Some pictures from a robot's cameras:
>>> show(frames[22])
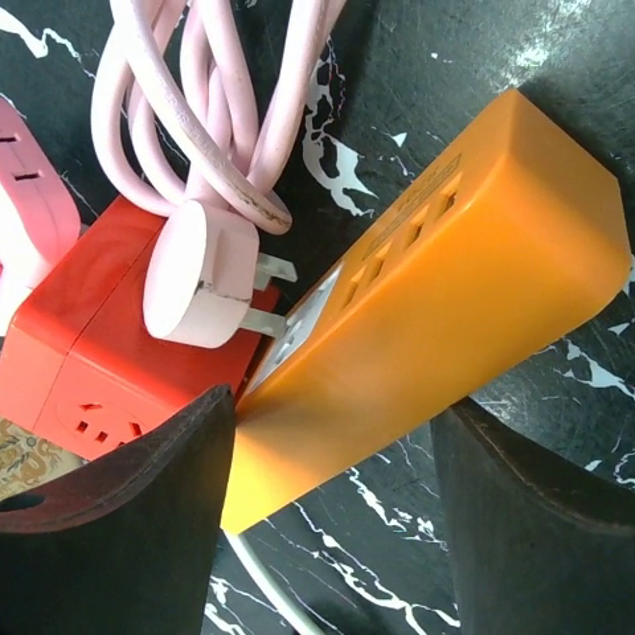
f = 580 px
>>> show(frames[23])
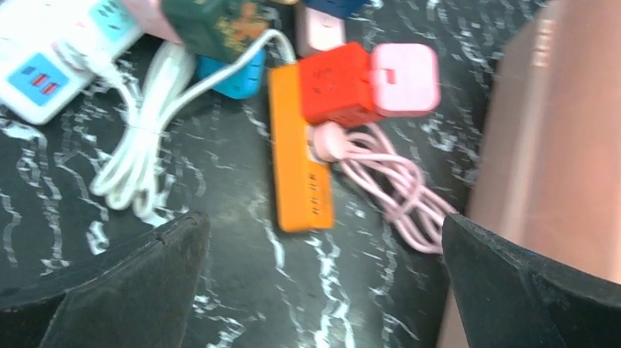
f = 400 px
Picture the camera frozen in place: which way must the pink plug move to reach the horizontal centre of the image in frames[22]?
right

